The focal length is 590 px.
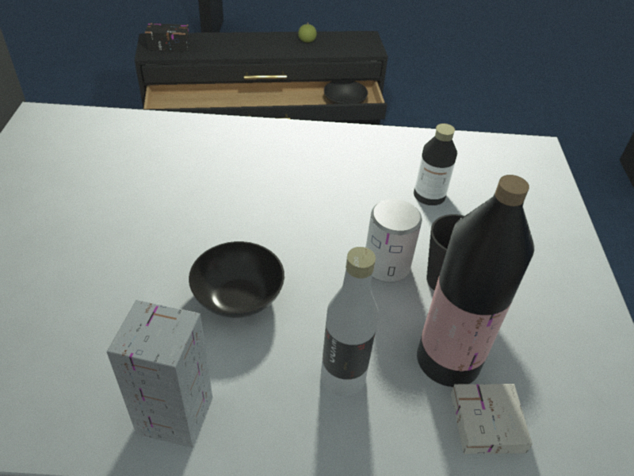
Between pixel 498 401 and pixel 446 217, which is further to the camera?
pixel 446 217

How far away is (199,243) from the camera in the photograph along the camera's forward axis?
93.6 cm

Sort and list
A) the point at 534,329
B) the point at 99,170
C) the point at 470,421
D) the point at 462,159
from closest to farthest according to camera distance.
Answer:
the point at 470,421
the point at 534,329
the point at 99,170
the point at 462,159

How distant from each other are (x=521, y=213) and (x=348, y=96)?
1726 millimetres

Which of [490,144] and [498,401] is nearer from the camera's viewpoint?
[498,401]

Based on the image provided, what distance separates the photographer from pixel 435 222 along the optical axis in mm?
850

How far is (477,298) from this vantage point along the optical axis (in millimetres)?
649

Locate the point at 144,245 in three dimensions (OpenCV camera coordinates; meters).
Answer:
(-0.270, 0.012, 0.927)

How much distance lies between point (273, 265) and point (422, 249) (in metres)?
0.25

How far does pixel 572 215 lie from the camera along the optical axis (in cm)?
102.8

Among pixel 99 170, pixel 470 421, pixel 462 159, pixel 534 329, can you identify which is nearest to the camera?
pixel 470 421

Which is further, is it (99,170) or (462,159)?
(462,159)

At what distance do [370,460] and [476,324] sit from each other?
0.20m

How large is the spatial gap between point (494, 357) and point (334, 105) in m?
1.44

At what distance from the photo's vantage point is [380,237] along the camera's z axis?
83.8 cm

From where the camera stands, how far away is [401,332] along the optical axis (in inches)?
32.89

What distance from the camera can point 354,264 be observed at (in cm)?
60.9

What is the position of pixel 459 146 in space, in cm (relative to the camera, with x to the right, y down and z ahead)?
(27.8, -17.9, 115.4)

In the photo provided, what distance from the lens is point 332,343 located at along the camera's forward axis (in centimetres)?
69.2

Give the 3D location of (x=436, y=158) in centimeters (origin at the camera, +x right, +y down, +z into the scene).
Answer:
(19.3, -12.9, 95.9)

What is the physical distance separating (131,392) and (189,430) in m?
0.08

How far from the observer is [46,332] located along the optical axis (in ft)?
2.64

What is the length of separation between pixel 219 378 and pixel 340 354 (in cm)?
17.7
